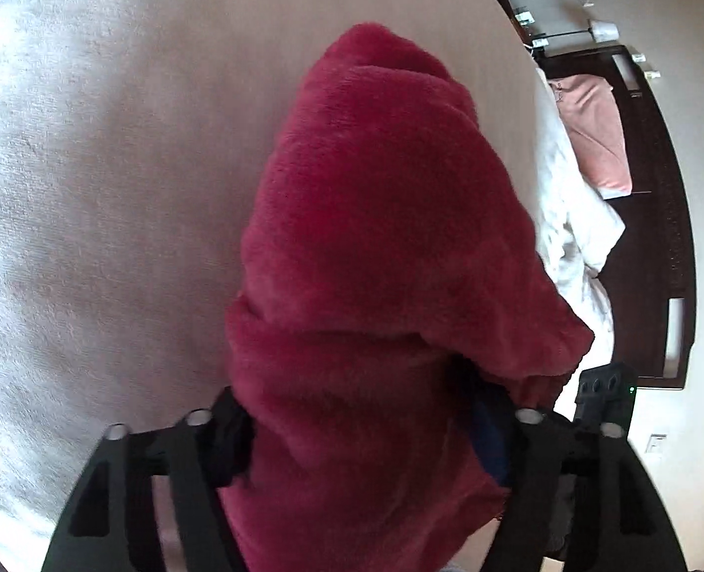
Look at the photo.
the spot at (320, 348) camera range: 9 cm.
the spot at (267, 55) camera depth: 13 cm.
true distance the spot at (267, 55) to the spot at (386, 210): 13 cm.
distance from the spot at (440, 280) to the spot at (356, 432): 5 cm.
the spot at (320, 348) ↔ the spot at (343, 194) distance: 4 cm.
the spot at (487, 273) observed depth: 9 cm.
